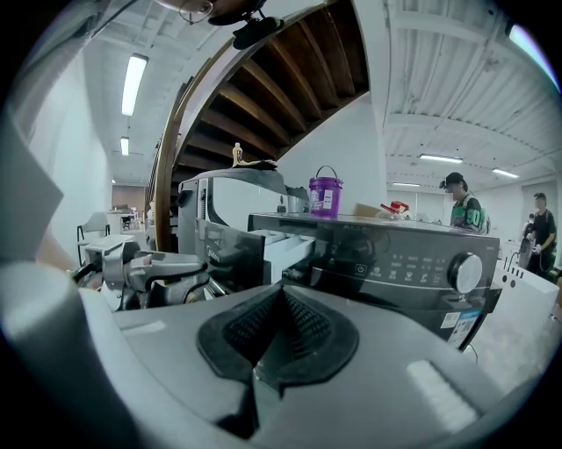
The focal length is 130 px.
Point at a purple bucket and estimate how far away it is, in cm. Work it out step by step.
Position in the image: (324, 193)
Endpoints: (309, 189), (340, 193)
Span in pixels = sqrt((340 - 309)^2 + (193 - 189)^2) = 31 px
Physical span: about 14.9 cm
Distance = focal length * physical span / span in pixels = 130 * 14.9 / 31 = 62.5 cm
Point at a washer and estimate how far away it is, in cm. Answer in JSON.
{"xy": [395, 254], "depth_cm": 17.1}
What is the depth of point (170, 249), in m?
1.184
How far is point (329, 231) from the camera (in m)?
0.231
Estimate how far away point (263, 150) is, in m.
1.591
